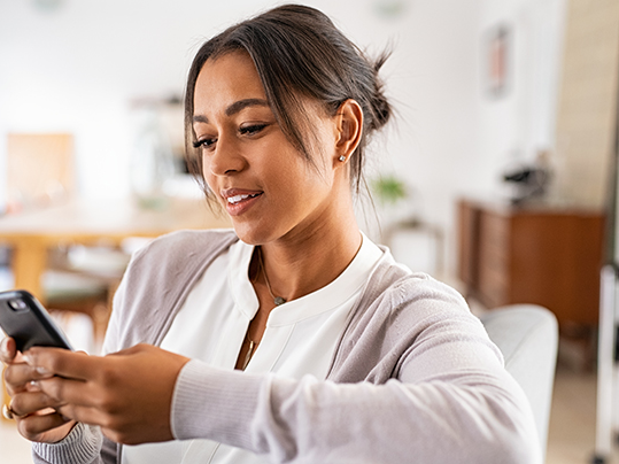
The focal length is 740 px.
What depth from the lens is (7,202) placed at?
733cm

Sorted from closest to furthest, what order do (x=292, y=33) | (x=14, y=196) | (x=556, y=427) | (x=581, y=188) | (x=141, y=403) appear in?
(x=141, y=403) < (x=292, y=33) < (x=556, y=427) < (x=581, y=188) < (x=14, y=196)

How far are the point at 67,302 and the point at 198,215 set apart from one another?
0.81 metres

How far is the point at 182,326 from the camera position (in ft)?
3.62

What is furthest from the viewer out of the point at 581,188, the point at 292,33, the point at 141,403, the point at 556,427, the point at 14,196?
the point at 14,196

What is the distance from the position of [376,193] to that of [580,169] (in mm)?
2847

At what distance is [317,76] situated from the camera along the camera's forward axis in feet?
3.10

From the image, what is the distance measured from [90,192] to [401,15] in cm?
356

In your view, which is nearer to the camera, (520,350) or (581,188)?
(520,350)

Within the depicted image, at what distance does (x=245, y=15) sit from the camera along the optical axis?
109 centimetres

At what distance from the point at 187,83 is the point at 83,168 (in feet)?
22.0

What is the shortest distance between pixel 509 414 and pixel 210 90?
1.78 feet

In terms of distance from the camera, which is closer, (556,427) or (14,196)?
(556,427)

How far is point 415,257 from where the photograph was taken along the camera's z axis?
683 cm

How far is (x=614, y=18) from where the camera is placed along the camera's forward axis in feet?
11.3

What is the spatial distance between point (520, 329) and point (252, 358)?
420 millimetres

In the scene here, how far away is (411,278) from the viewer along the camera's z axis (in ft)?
3.21

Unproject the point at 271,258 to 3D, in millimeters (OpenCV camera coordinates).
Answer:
(-57, 41, 1116)

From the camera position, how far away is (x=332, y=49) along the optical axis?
3.20 ft

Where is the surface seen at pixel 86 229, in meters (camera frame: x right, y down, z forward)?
(-0.95, -0.01, 3.16)

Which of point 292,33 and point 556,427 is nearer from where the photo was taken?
point 292,33

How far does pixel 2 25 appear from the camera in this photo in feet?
24.1

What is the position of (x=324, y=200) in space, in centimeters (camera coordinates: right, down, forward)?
(2, -5, 105)
